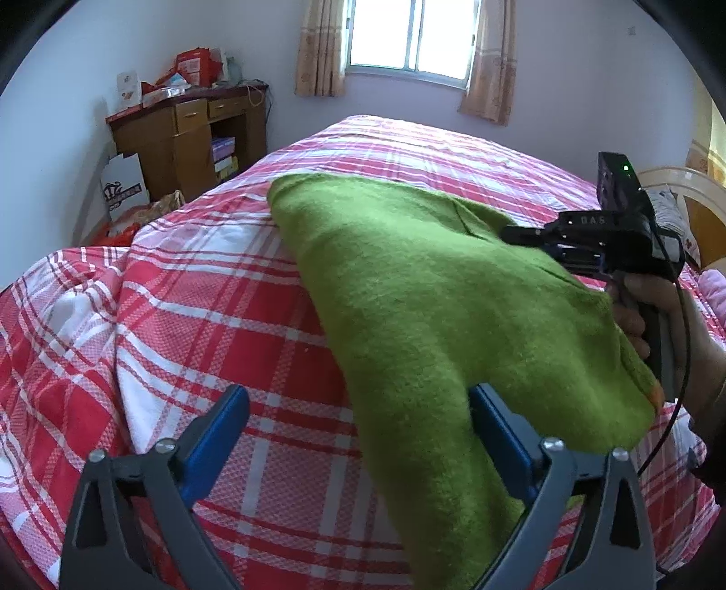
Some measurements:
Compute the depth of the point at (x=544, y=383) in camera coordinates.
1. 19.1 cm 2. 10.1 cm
2.
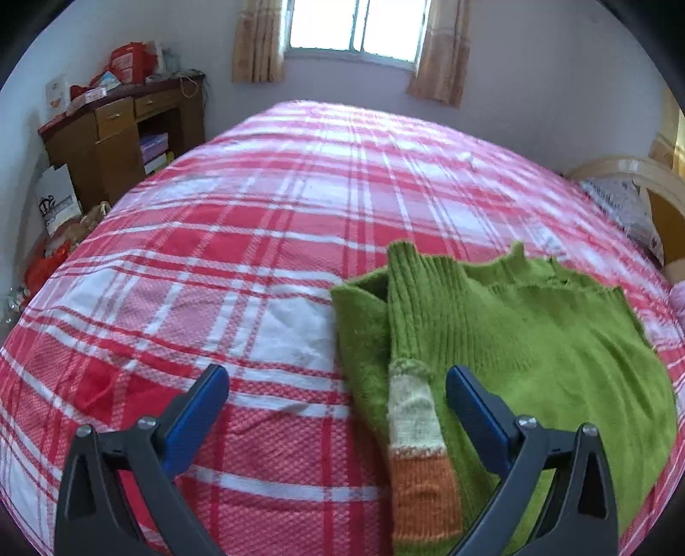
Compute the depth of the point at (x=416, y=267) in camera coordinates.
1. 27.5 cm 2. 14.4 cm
2.
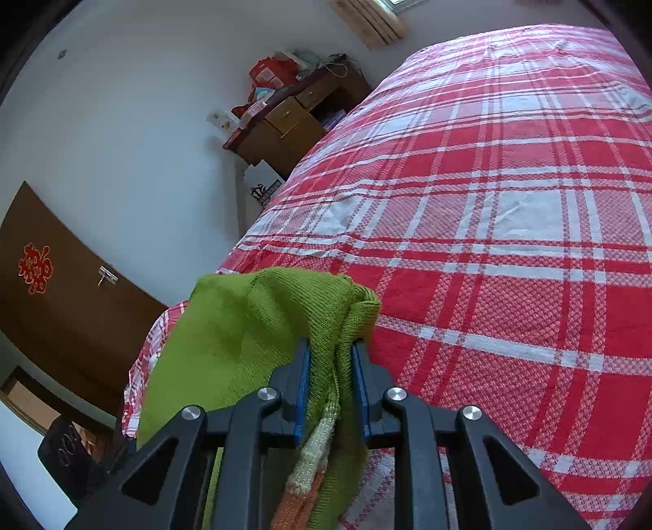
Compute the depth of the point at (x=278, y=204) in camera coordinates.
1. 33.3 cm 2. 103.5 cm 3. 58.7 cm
1.
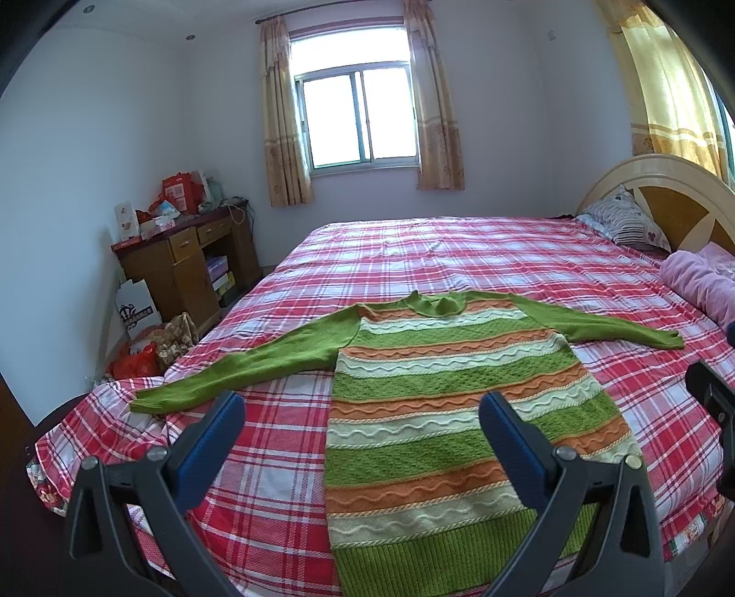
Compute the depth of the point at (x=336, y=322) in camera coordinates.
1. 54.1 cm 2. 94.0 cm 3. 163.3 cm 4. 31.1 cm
1.
